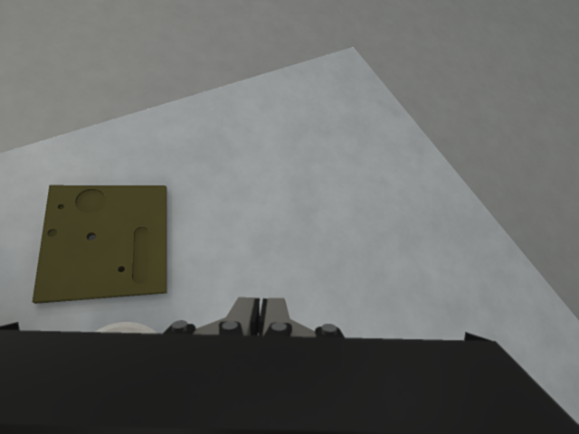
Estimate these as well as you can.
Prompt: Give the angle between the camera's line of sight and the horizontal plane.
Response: 62 deg.

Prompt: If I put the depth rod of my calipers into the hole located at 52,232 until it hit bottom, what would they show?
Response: 0.4 cm.

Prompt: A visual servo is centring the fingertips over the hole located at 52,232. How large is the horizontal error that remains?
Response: 23.5 cm.

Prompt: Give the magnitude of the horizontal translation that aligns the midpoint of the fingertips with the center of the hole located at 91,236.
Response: 20.1 cm.

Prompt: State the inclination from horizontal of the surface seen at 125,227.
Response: 0 deg.

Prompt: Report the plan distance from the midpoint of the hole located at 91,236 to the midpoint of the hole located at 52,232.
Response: 4.1 cm.

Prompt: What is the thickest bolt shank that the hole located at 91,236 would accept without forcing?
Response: 1.0 cm.

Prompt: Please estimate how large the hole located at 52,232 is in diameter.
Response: 1.0 cm.

